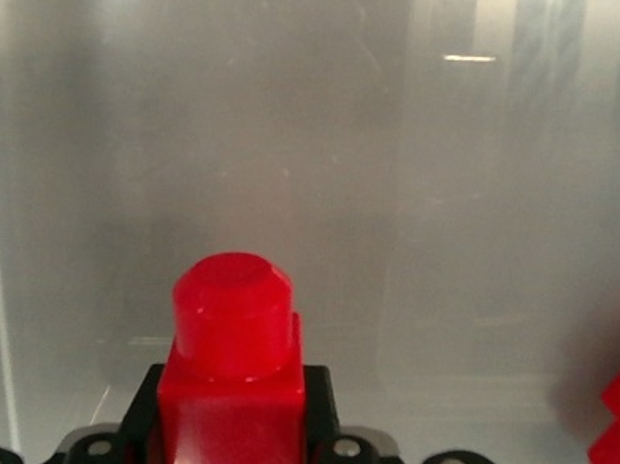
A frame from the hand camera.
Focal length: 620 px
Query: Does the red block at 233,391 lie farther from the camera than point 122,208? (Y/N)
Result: N
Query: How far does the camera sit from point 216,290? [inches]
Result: 5.4 inches
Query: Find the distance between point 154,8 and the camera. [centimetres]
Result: 16.5 centimetres
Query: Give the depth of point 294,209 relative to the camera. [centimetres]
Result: 18.5 centimetres
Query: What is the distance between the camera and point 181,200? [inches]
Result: 7.2 inches
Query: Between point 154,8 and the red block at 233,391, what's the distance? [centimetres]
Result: 10.5 centimetres
